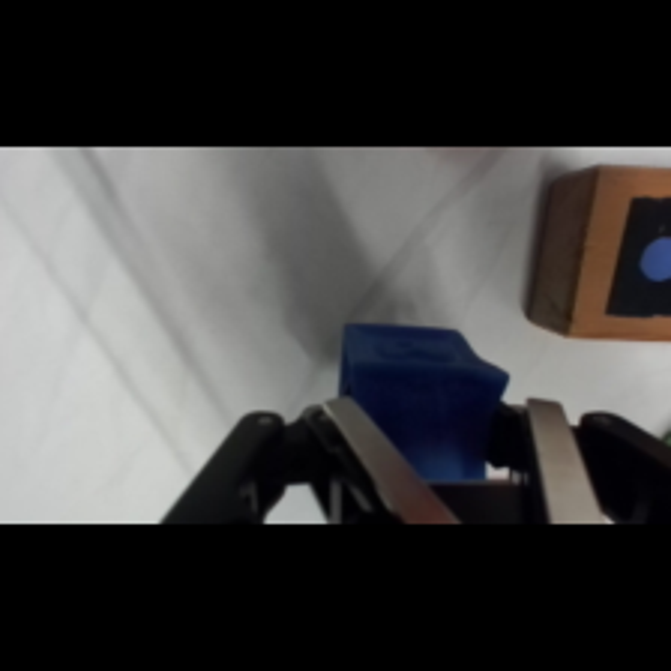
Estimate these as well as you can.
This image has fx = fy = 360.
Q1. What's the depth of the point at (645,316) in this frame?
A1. Roughly 196 millimeters from the viewpoint.

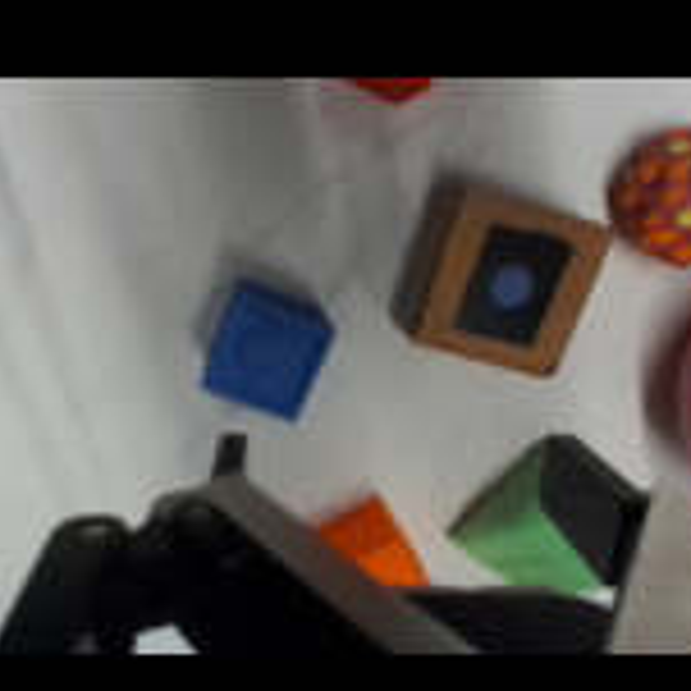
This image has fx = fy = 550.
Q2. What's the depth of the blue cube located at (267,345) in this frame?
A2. Roughly 289 millimeters from the viewpoint.

